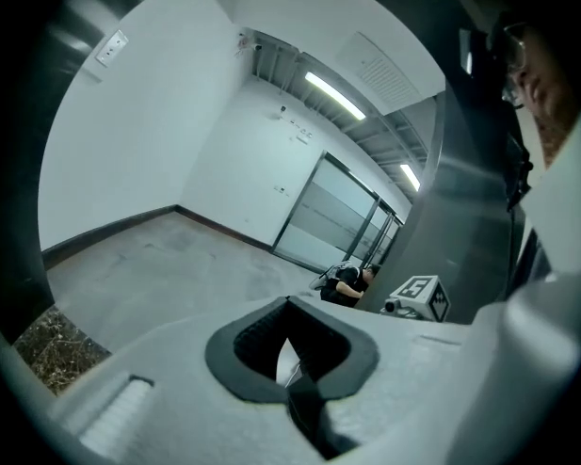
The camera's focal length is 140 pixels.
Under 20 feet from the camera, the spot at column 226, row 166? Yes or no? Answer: Yes.
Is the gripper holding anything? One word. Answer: No
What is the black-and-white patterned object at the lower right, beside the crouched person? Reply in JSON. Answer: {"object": "white cube-like block with black marker patterns"}
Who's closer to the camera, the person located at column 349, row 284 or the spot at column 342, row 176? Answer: person located at column 349, row 284
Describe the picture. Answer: A fisheye view past a dark-tipped gripper shows a room with white walls, a grey floor, glass doors, ceiling lights and two people, one close to the camera at the right edge.
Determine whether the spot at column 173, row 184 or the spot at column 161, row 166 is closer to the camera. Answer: spot at column 161, row 166
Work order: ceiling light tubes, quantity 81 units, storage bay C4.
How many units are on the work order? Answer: The work order lists 81 units.
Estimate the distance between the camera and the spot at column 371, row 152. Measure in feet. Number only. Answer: 10.4
